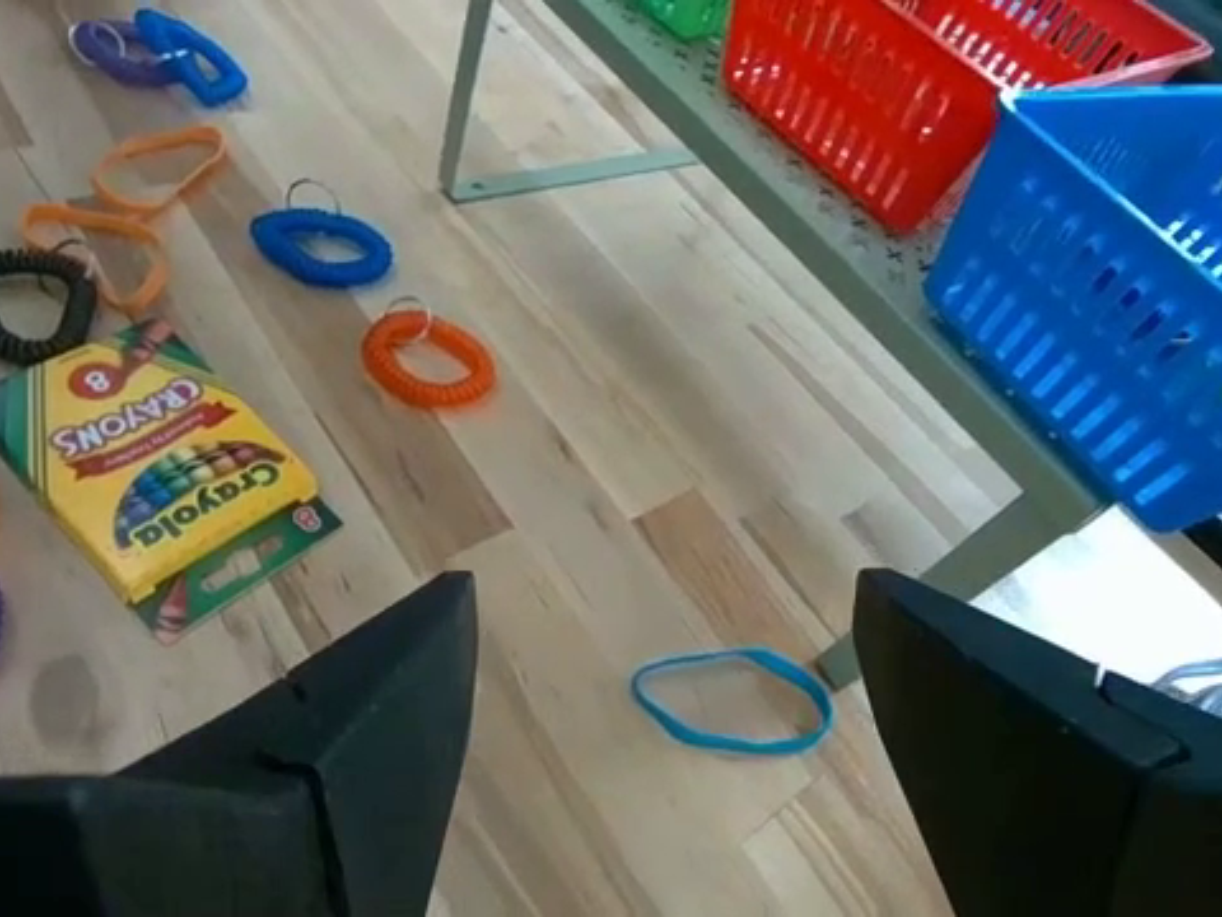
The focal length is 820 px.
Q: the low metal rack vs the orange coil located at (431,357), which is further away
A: Of the low metal rack and the orange coil located at (431,357), the more distant from the viewpoint is the orange coil.
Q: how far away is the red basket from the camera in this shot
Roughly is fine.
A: The range from the camera to the red basket is 9 inches.
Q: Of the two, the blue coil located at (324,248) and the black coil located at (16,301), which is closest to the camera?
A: Of the blue coil located at (324,248) and the black coil located at (16,301), nearest the camera position is the black coil.
